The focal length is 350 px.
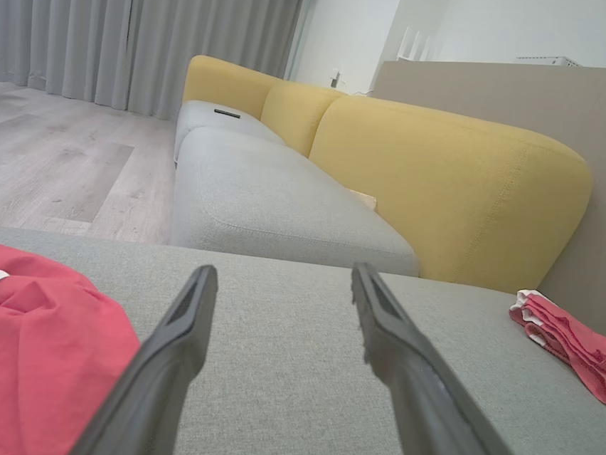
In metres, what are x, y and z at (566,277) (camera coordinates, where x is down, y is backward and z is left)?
(0.127, -0.897, -0.666)

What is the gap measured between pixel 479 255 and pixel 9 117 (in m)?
2.586

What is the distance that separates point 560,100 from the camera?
100.2cm

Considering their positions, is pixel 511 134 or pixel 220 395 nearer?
pixel 220 395

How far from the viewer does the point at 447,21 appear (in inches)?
73.98

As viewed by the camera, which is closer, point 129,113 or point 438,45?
point 438,45

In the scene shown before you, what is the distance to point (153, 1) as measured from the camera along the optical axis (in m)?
3.053

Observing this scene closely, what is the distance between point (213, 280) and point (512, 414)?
363mm

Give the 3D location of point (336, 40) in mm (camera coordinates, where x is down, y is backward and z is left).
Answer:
(-1316, -2523, -230)

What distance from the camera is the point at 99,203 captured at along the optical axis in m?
1.320

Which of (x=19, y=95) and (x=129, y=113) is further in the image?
(x=129, y=113)

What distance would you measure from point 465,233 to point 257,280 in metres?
0.599

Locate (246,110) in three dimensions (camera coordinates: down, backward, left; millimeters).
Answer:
(-931, -2803, 454)

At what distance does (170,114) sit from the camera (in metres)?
3.457

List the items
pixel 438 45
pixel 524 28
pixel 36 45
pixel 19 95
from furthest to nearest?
pixel 36 45, pixel 19 95, pixel 438 45, pixel 524 28

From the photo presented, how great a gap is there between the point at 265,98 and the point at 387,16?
1.144m

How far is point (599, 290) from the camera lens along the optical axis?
32.47 inches

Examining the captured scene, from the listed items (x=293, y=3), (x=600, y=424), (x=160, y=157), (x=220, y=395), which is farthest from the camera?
(x=293, y=3)

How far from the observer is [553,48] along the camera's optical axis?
1.324 metres

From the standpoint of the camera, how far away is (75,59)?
300.6 centimetres

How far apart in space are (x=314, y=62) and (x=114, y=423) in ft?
10.264

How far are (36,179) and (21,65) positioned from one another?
2.427 metres

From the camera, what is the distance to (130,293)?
1.053 ft
